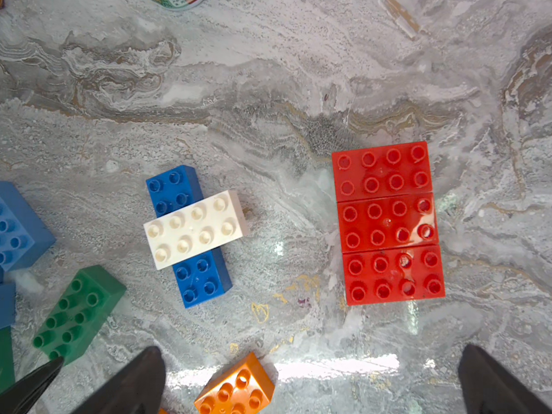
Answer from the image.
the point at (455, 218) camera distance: 0.223 m.
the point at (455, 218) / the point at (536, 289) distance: 0.076 m.
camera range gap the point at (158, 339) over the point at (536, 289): 0.051 m.
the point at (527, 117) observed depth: 0.213 m.
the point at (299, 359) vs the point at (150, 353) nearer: The point at (150, 353).
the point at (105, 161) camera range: 0.272 m.
